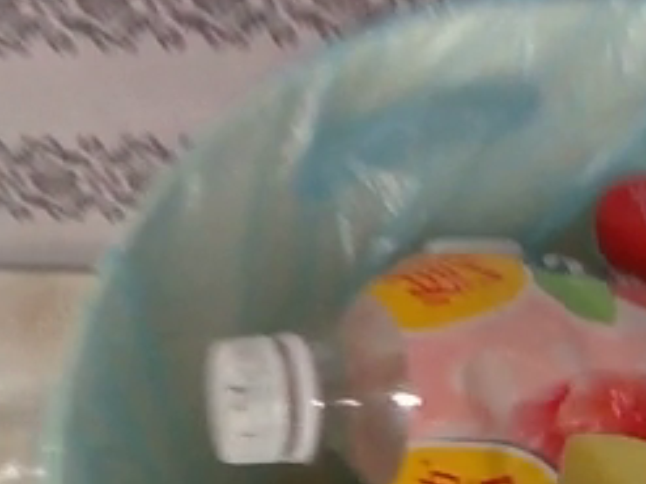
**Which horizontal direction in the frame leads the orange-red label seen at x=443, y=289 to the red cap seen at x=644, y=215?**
right

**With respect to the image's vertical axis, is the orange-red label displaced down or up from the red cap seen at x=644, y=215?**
down

